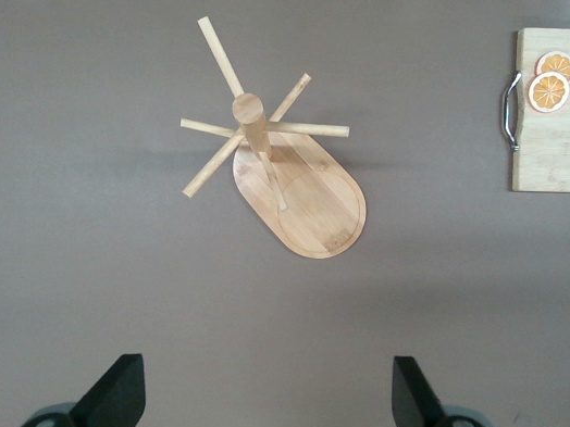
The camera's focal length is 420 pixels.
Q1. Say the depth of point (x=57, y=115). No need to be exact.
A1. Depth: 62 cm.

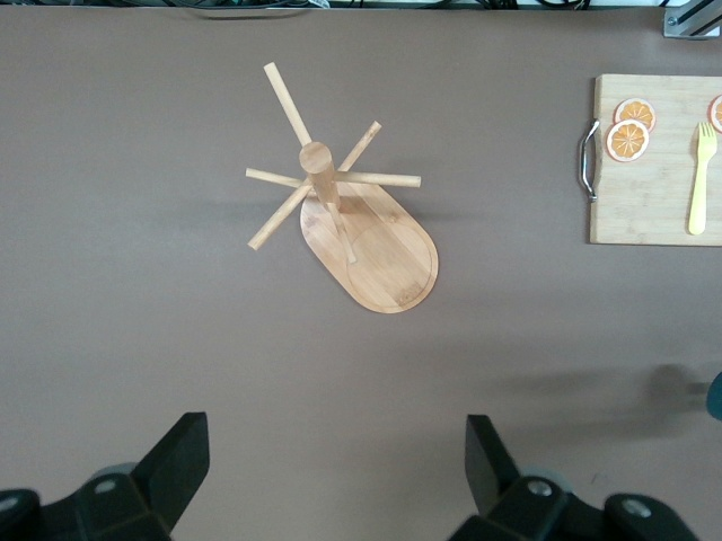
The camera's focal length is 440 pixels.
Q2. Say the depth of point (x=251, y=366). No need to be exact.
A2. Depth: 62 cm.

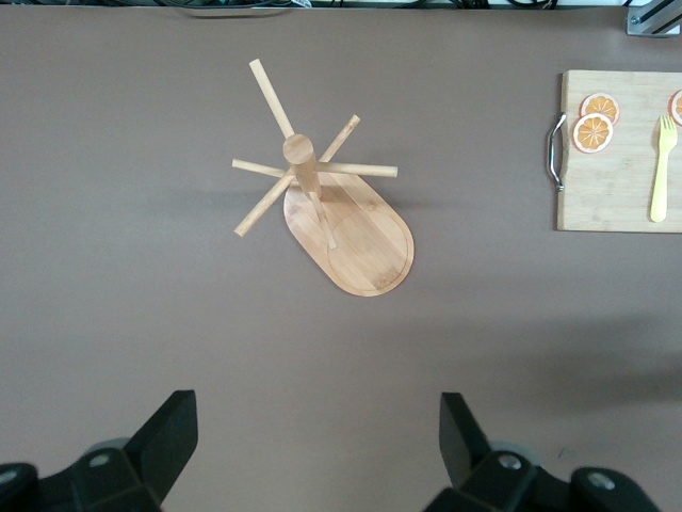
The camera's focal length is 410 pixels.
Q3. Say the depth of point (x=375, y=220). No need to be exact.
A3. Depth: 61 cm.

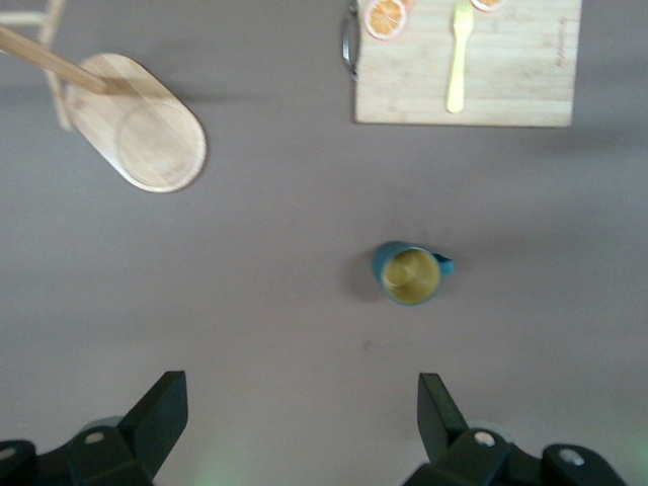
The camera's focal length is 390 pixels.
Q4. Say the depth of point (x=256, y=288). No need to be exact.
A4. Depth: 62 cm.

